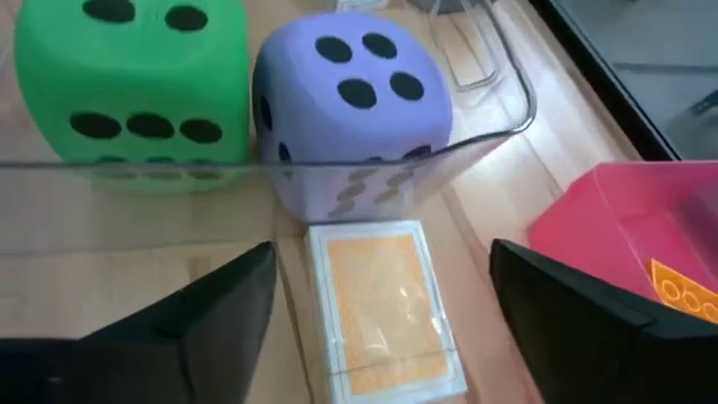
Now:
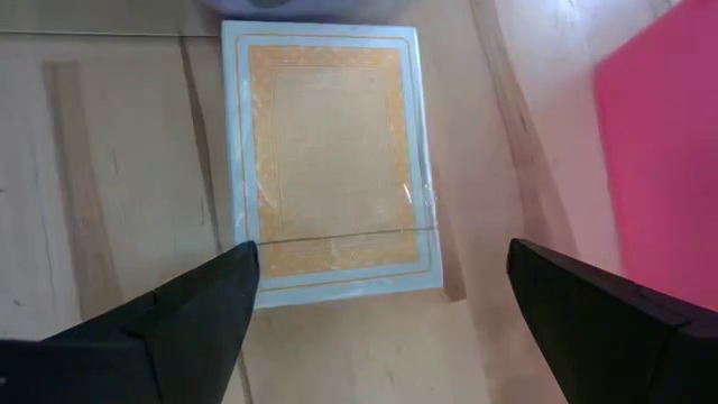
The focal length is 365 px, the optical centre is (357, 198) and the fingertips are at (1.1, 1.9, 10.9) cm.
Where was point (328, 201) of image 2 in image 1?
[385, 336]
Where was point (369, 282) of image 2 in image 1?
[418, 393]
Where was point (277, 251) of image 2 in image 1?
[357, 376]
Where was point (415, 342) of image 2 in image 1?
out of view
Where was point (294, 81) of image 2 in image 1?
[355, 260]
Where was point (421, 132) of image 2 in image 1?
[435, 285]
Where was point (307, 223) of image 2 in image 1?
[374, 353]
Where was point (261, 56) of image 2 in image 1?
[335, 246]
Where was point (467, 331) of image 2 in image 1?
out of view
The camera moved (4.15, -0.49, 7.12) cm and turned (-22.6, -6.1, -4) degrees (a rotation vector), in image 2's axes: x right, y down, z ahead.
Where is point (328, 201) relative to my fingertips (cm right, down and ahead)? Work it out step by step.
In image 1: (385, 336)
Lens distortion: small
Corrected for the turn = (385, 336) rotated by (22.6, 6.1, 4) degrees = (418, 190)
Parallax in x = 418 - 328 = 90 px
Pixels from centre = 418 - 357 = 61 px
Depth = (focal length · move right - pixels from centre · move ahead) / parallax = (365 · 4.15 - 61 · 7.12) / 90 = (1514.75 - 434.32) / 90 = 1080.43 / 90 = 12.0 cm
Right of the camera = (x - centre x) · depth / focal length = (328 - 357) · 12.0 / 365 = -1.0 cm
Down from the camera = (y - centre y) · depth / focal length = (201 - 198) · 12.0 / 365 = 0.1 cm
From the fingertips = (right, down, depth) - fingertips = (-1.0, 0.1, 12.0) - (1.1, 1.9, 10.9) = (-2.1, -1.8, 1.1) cm
Would the fingertips close on that exact spot? no
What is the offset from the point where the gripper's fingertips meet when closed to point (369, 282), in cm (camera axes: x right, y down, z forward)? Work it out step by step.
In image 1: (418, 393)
Lens distortion: small
Corrected for the turn = (418, 393) rotated by (22.6, 6.1, 4) degrees = (442, 240)
Parallax in x = 442 - 369 = 73 px
Pixels from centre = 442 - 357 = 85 px
Depth = (focal length · move right - pixels from centre · move ahead) / parallax = (365 · 4.15 - 85 · 7.12) / 73 = (1514.75 - 605.2) / 73 = 909.55 / 73 = 12.5 cm
Right of the camera = (x - centre x) · depth / focal length = (369 - 357) · 12.5 / 365 = 0.4 cm
Down from the camera = (y - centre y) · depth / focal length = (282 - 198) · 12.5 / 365 = 2.9 cm
From the fingertips = (right, down, depth) - fingertips = (0.4, 2.9, 12.5) - (1.1, 1.9, 10.9) = (-0.7, 1.0, 1.6) cm
Would the fingertips close on that exact spot? maybe
